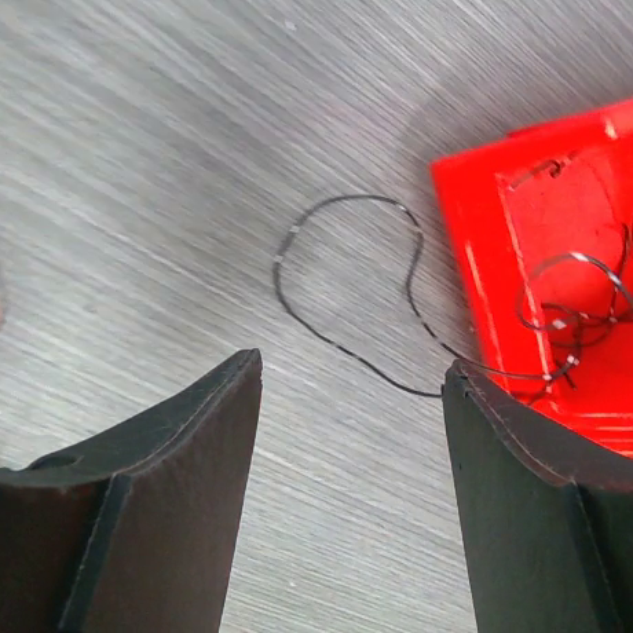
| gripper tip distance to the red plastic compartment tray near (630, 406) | 0.127m |
